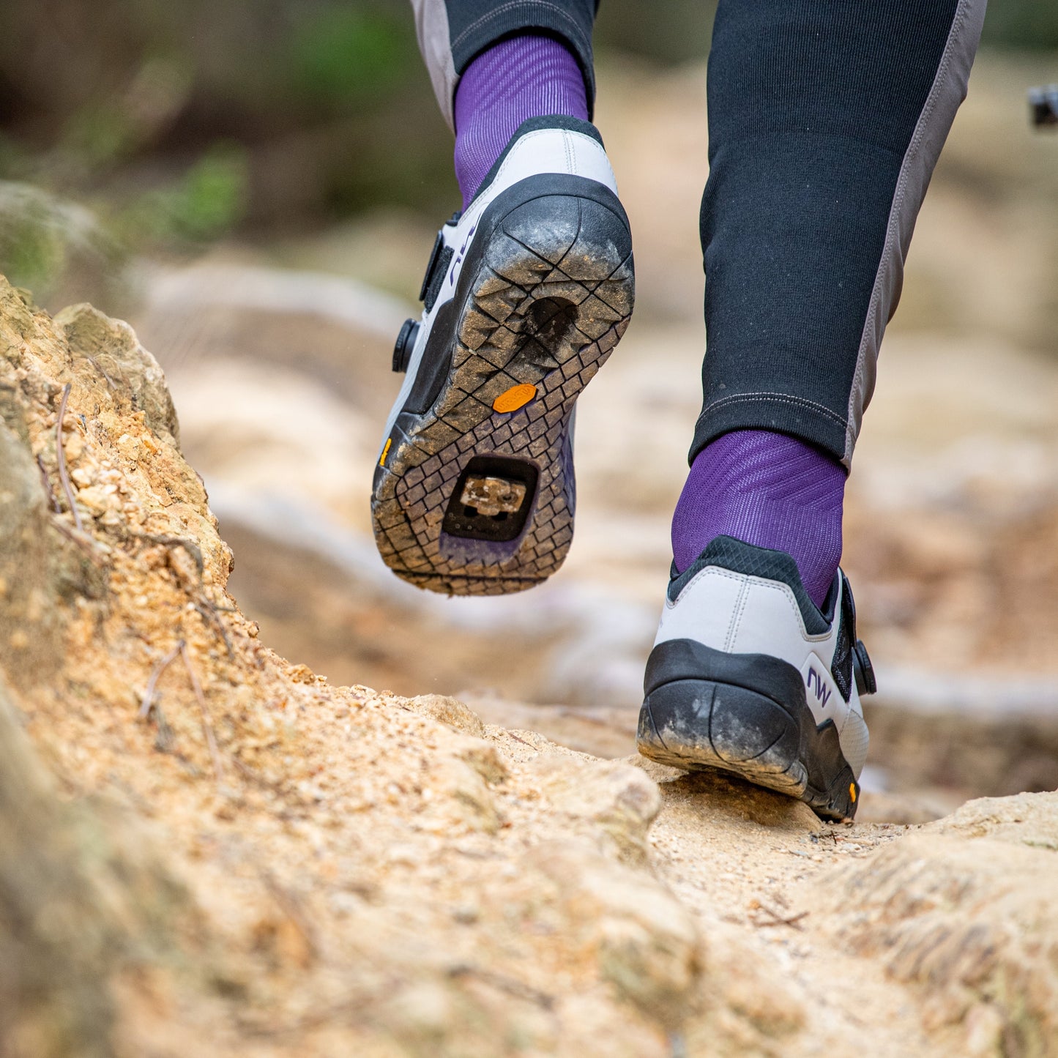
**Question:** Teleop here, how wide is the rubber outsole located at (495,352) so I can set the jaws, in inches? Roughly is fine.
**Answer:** 3

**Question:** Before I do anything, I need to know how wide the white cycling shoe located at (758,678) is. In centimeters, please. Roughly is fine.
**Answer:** 12

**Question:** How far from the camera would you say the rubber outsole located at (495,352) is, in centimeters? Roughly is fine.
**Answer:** 89

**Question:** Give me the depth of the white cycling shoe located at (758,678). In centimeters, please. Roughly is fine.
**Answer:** 82

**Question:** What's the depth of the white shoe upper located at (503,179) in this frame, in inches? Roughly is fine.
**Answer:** 34

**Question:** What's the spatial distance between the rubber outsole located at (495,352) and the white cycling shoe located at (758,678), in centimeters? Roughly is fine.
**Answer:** 22

